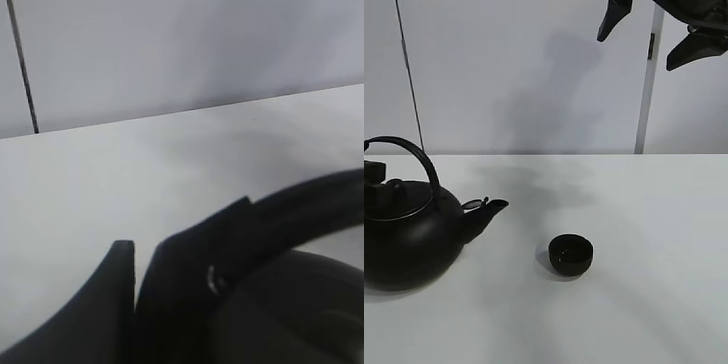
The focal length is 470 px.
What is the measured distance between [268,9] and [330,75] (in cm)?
14.7

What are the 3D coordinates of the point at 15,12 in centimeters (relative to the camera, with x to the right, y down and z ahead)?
(-13.2, -13.5, 37.5)

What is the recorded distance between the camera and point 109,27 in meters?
0.404

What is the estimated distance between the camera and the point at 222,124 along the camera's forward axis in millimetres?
469

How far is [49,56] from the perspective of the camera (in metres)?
0.402

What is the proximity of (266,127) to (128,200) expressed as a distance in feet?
0.554

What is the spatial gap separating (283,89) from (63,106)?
256 mm

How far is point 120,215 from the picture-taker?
0.363 metres

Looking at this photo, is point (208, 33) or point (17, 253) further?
point (208, 33)

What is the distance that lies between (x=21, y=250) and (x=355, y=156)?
29.4 centimetres

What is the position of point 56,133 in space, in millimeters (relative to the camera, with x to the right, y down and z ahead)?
(-119, -46, 444)

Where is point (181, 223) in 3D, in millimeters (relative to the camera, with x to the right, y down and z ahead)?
(0, 31, 357)

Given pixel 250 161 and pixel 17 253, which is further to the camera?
pixel 250 161

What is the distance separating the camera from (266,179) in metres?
0.402

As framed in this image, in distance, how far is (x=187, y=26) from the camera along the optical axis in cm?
43.6

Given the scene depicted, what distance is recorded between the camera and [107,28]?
0.404 metres

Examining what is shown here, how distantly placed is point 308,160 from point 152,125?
0.149 m

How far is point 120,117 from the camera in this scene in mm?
478

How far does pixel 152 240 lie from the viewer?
344 mm

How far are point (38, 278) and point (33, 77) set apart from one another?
0.187m

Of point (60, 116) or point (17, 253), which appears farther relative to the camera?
point (60, 116)
